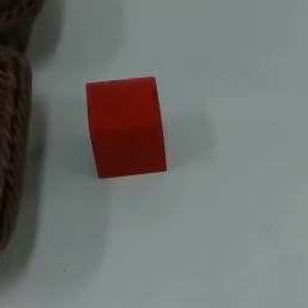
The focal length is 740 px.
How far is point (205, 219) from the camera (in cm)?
50.0
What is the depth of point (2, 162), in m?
0.46
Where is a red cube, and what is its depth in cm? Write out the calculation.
Position in the image: (128, 127)
Edges: (120, 79), (131, 175)
Span in the image = √((131 − 120)² + (175 − 79)²) = 97 px
Physical span ≈ 6.7 cm
Depth = focal length × physical span ÷ span in the image = 740 × 6.7 ÷ 97 = 51.1 cm
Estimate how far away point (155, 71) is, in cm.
60.1
